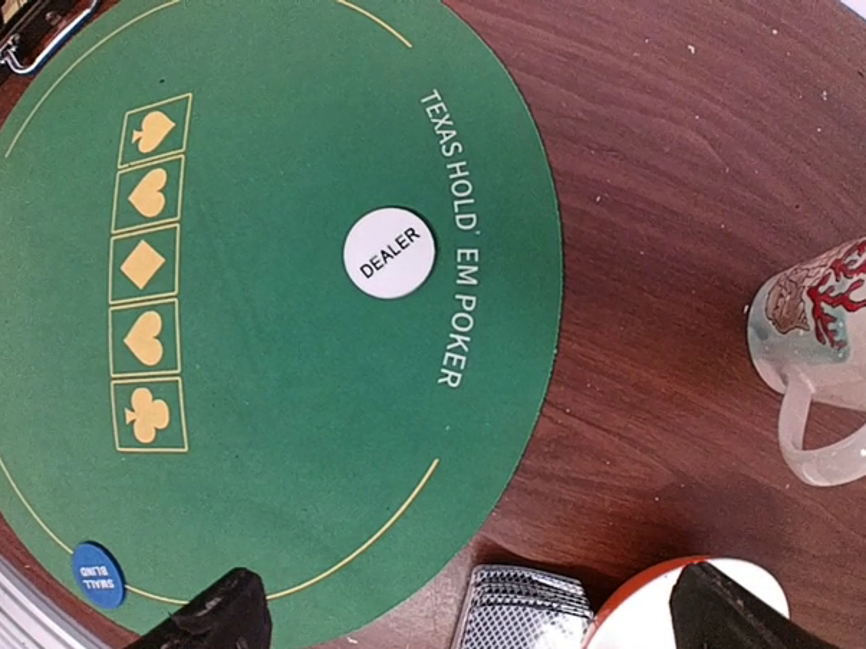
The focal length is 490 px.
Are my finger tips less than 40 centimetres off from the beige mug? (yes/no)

Yes.

